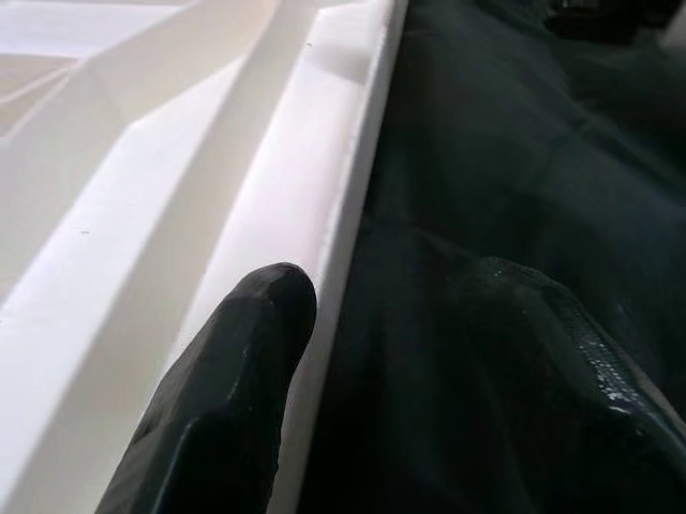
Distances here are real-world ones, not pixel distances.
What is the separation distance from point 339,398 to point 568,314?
7.3cm

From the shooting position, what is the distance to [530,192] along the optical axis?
166 mm

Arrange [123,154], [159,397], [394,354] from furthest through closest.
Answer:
[123,154] → [394,354] → [159,397]

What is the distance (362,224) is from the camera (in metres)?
0.162

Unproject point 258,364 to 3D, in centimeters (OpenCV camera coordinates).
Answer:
(-1.3, 1.6, 6.5)

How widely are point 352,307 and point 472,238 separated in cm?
5.0

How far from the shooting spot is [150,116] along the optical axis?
19.5 centimetres

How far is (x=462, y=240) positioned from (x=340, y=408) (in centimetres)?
7.2

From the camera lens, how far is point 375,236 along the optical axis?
0.520 feet

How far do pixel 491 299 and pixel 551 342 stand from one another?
0.054 ft

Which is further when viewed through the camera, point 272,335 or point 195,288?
point 195,288

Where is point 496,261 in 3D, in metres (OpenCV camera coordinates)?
(0.032, 0.001, 0.093)

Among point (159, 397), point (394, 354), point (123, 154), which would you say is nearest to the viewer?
point (159, 397)

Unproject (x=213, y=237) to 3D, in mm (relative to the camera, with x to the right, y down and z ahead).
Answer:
(-49, -7, 161)

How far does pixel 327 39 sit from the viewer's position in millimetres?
223

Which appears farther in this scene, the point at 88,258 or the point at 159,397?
the point at 88,258

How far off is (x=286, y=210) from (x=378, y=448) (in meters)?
0.090

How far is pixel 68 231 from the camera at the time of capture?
160 mm

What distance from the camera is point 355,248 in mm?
156

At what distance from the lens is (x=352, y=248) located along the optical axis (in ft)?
0.506

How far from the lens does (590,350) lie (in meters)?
0.062

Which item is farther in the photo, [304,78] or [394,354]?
[304,78]

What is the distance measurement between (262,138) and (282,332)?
13.8 cm
